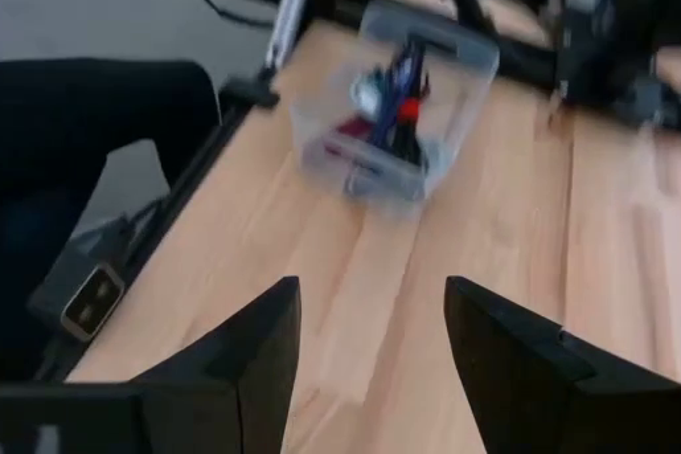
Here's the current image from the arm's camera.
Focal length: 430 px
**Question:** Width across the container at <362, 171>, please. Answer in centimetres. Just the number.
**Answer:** 16.7

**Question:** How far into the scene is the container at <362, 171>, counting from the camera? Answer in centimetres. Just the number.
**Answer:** 39.1

